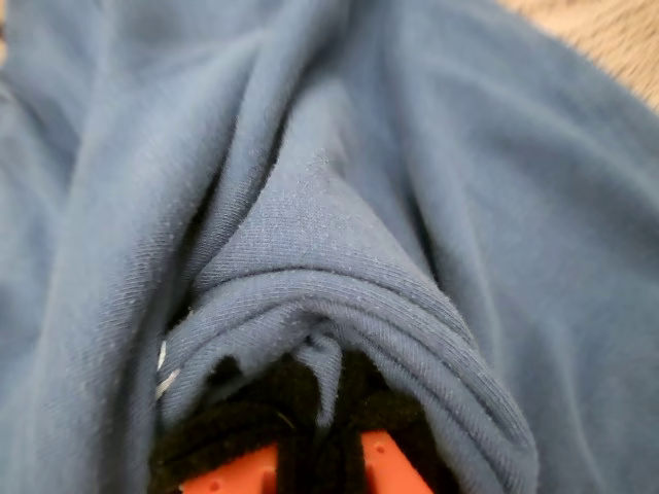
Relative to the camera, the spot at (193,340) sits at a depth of 97 mm.
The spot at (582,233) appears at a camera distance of 108 mm.
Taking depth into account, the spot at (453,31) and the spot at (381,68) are 27 mm apart.
